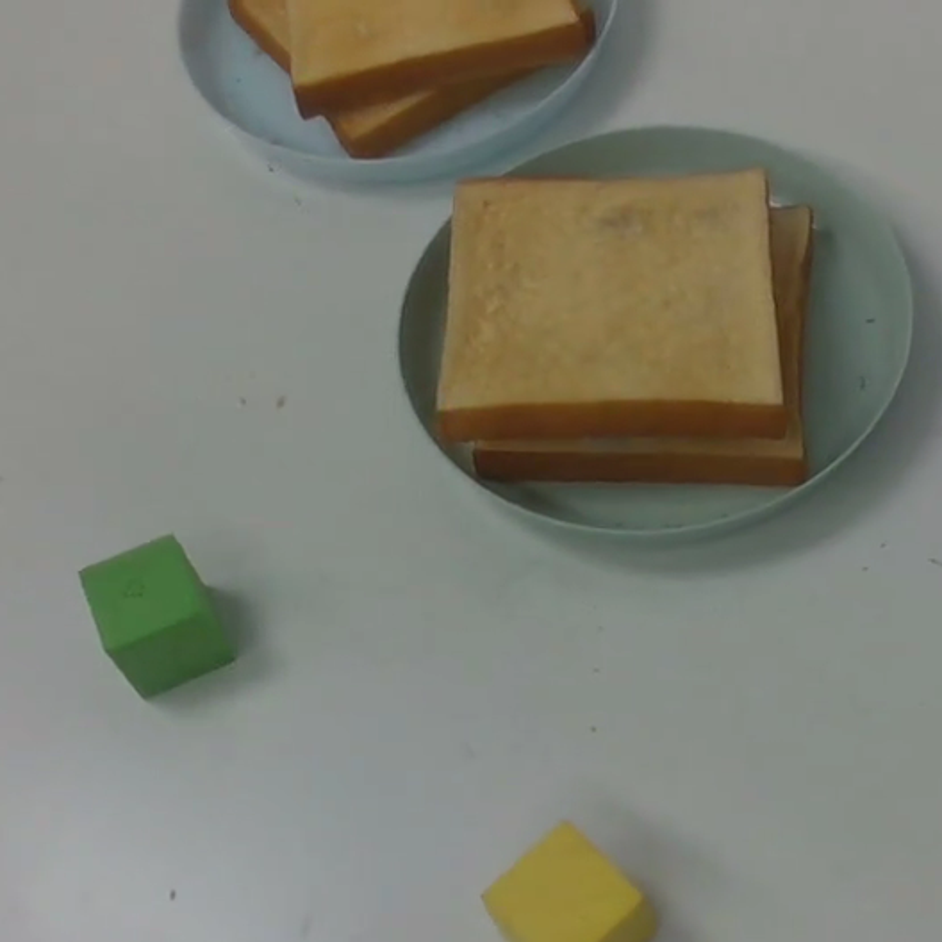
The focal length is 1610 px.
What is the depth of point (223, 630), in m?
0.549
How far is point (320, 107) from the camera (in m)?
0.640
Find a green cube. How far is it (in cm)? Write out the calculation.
Position in the image: (156, 616)
Opposite edges: (128, 550), (187, 683)
Span in pixels = sqrt((187 - 128)^2 + (683 - 550)^2) = 145 px
Physical span ≈ 4.8 cm
Distance from the camera = focal length * physical span / span in pixels = 1610 * 4.8 / 145 = 53.3 cm
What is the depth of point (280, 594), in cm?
56.7
